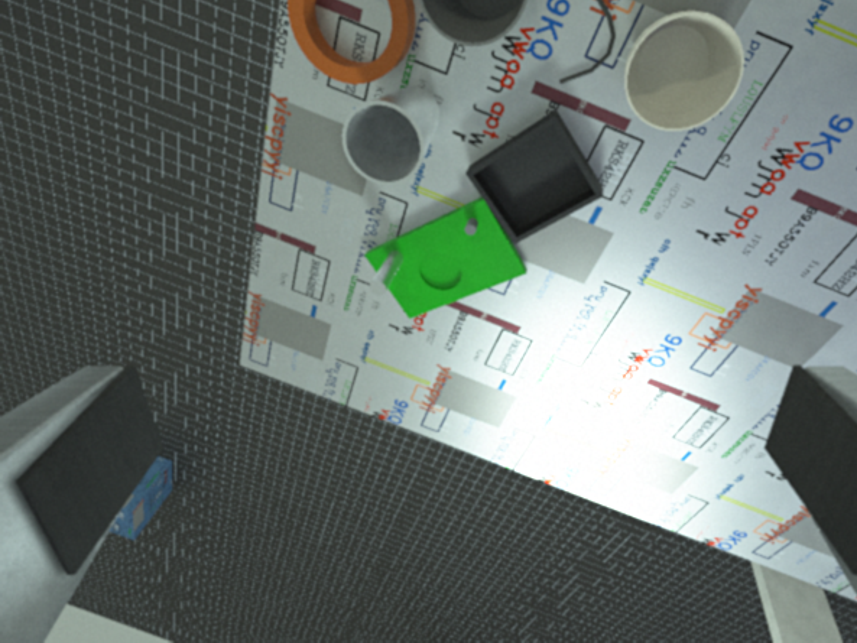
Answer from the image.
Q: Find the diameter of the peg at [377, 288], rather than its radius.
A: 0.017 m
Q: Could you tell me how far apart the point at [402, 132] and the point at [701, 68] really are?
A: 0.260 m
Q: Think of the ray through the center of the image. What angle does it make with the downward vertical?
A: 39 degrees
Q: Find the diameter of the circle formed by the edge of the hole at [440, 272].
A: 0.046 m
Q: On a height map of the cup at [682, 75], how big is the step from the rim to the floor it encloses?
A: 0.051 m
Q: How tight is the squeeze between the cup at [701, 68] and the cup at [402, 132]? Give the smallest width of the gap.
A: 0.154 m
